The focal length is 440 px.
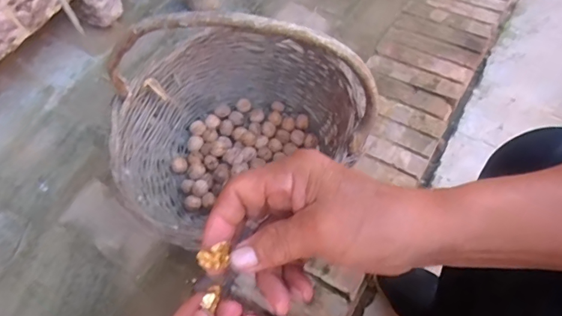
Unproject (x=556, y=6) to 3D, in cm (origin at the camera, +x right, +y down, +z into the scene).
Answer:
(75.5, -41.5, 121.4)

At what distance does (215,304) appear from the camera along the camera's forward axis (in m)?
0.293

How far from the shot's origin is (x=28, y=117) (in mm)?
1010

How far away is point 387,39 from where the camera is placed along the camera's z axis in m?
1.096

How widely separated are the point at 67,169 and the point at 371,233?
84.5 centimetres

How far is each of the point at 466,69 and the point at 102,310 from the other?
0.921 metres

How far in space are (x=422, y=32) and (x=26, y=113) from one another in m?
0.967

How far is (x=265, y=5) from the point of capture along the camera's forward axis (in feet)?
3.913

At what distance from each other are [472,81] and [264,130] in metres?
0.523

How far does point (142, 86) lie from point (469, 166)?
0.687 metres

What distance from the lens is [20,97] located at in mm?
1047

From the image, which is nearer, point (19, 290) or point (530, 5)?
point (19, 290)

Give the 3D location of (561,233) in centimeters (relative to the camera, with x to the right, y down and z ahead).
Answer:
(17.3, 4.7, 27.3)

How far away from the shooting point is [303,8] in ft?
3.914

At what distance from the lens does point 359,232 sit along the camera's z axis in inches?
10.05

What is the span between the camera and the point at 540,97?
104.1 cm

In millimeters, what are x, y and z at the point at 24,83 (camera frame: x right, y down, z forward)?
(-623, -181, 1078)

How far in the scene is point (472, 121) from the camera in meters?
1.003

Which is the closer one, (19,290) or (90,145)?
(19,290)

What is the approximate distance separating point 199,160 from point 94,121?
30.9 cm

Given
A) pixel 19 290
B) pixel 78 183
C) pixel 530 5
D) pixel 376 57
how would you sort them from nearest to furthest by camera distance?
1. pixel 19 290
2. pixel 78 183
3. pixel 376 57
4. pixel 530 5

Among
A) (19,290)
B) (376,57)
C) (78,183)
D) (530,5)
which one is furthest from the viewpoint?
(530,5)

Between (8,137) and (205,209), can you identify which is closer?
(205,209)
